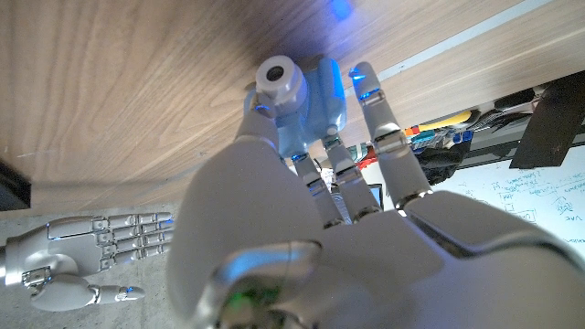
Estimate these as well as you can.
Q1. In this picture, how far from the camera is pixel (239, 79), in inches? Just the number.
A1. 6.6

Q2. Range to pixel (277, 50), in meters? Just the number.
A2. 0.143

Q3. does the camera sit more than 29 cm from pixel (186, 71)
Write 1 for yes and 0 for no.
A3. 0

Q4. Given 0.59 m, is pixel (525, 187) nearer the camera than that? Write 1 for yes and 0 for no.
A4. 0

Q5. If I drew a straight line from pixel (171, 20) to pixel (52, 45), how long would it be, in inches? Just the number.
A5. 2.6

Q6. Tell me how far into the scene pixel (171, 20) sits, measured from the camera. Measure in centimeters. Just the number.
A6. 10.8

